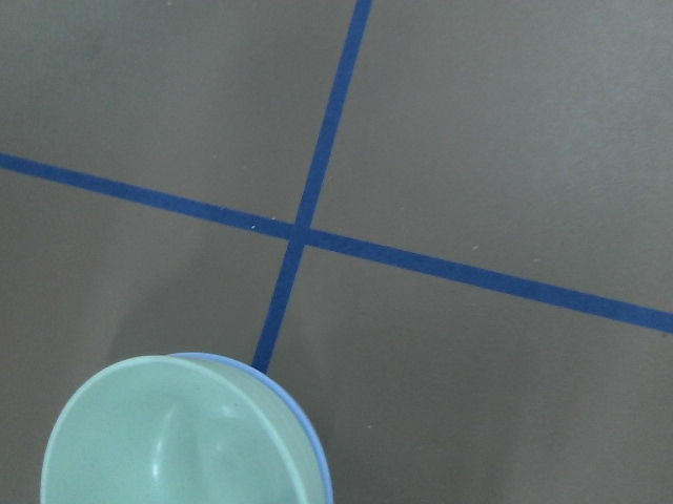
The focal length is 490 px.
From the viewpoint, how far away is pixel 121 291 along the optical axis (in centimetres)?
29.6

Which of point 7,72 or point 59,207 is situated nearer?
point 59,207

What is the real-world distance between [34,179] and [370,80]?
229 millimetres

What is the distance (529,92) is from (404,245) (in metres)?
0.113

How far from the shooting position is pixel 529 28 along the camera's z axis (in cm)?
28.3

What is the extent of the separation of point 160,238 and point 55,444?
12.5 cm

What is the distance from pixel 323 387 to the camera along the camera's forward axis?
0.266 m

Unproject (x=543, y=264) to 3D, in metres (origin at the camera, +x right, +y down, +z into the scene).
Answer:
(0.110, 0.007, 0.259)

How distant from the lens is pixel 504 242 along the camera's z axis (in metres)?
0.265

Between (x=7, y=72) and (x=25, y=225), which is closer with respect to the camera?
(x=25, y=225)

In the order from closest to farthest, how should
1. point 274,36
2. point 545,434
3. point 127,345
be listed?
point 545,434
point 127,345
point 274,36

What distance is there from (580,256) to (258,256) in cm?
17.8

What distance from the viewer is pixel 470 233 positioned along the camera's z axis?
26.8 centimetres

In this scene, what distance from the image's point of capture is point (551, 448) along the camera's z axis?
243mm

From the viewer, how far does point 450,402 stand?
254mm

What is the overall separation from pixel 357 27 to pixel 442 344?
0.651 ft

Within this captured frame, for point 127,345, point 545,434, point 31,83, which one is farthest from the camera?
point 31,83

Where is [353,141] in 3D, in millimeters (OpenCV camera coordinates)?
(10, -65, 289)

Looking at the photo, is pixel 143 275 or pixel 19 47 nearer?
pixel 143 275

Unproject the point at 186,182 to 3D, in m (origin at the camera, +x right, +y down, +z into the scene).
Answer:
(-0.093, -0.042, 0.302)

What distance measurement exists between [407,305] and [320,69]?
15.4 centimetres

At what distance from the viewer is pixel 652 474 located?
0.234 m

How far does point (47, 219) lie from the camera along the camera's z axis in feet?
1.027
